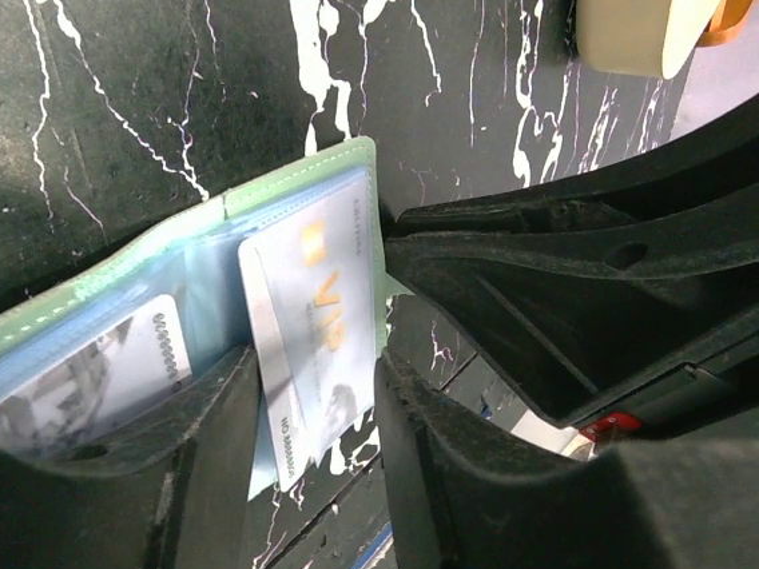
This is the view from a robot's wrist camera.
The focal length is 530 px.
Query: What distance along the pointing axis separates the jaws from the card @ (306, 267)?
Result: 1.7 cm
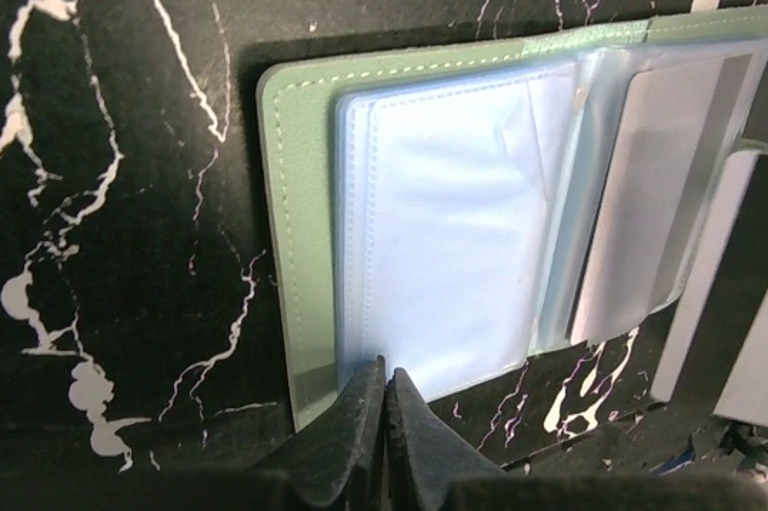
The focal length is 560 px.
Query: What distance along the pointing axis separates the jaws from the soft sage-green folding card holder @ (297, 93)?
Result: 1.4 cm
